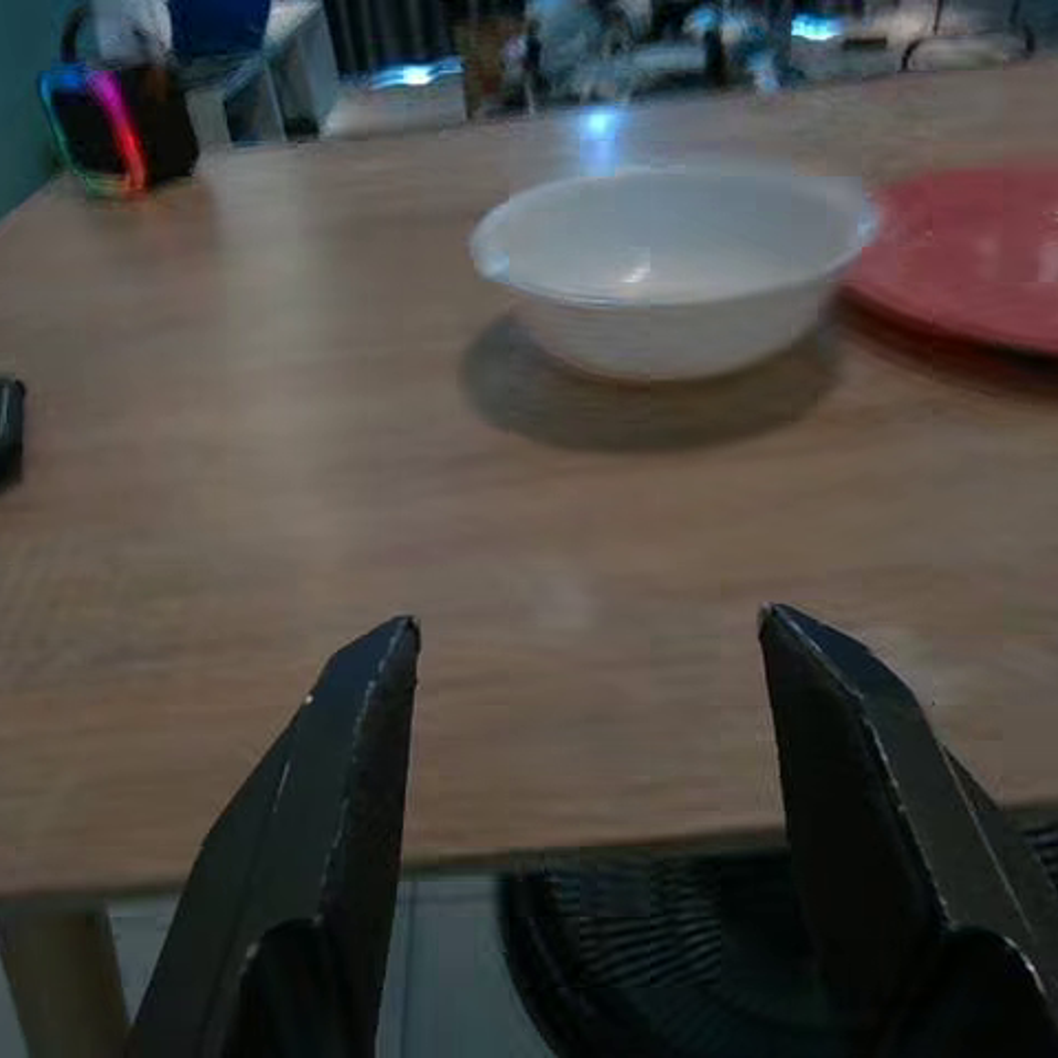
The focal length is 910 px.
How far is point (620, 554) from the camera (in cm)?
26.6
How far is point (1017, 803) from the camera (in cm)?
19.0
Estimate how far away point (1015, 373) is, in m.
0.32
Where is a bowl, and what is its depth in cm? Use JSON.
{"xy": [693, 270], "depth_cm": 39.5}
